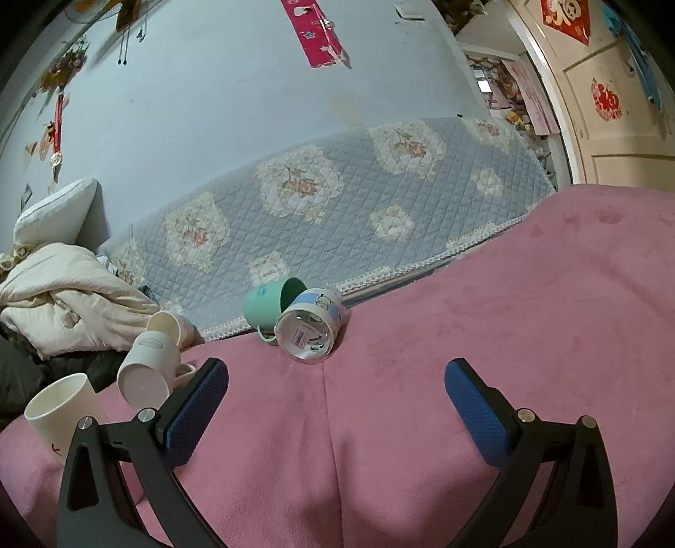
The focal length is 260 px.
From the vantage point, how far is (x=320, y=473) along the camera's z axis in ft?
0.529

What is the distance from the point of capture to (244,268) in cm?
57.1

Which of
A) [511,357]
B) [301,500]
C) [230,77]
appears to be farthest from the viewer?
[230,77]

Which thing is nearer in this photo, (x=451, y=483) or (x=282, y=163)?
(x=451, y=483)

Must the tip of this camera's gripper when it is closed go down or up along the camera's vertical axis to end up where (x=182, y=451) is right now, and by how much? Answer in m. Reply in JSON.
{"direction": "down", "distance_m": 0.018}

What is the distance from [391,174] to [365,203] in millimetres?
101

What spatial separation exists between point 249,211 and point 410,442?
22.60 inches

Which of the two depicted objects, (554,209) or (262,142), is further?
(262,142)

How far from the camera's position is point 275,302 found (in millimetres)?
382

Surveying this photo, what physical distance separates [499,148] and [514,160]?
55mm

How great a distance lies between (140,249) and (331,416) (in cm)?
69.7

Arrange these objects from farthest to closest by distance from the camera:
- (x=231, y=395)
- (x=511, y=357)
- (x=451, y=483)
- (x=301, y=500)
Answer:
1. (x=231, y=395)
2. (x=511, y=357)
3. (x=301, y=500)
4. (x=451, y=483)

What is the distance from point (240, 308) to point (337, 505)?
1.533ft

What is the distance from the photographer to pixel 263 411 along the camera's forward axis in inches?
9.25

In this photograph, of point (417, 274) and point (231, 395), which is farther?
point (417, 274)

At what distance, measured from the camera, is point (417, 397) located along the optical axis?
0.179m

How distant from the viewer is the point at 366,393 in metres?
0.219

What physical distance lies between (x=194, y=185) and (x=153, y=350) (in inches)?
22.09

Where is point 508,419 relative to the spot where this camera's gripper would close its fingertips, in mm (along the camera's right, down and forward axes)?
(54, 7, -68)

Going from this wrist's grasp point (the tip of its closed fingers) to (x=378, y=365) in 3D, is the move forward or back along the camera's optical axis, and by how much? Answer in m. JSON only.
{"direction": "forward", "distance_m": 0.121}

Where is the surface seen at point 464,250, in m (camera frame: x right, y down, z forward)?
(0.278, -0.073, 0.517)

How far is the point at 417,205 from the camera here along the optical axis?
56.4 cm

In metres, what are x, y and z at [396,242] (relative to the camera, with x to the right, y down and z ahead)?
(0.129, -0.090, 0.551)

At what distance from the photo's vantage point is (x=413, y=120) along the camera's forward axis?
578 mm

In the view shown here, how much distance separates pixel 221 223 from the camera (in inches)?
22.78

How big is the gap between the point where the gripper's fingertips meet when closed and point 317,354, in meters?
0.216

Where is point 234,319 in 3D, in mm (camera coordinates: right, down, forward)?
(-219, 77, 518)
